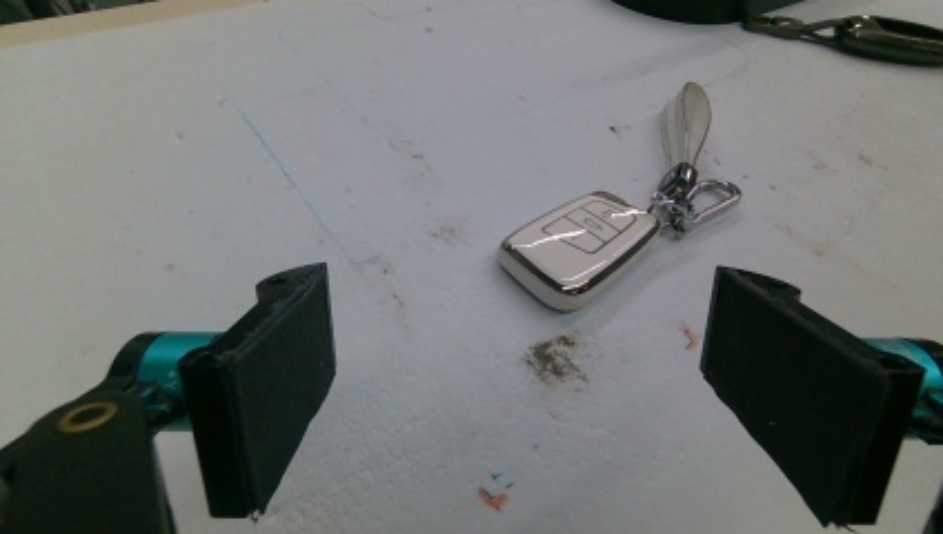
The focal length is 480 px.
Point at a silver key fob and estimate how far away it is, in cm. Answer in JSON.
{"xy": [574, 250], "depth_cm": 19.4}
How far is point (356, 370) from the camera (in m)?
0.169
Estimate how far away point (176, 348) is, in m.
0.076
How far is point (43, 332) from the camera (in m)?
0.170
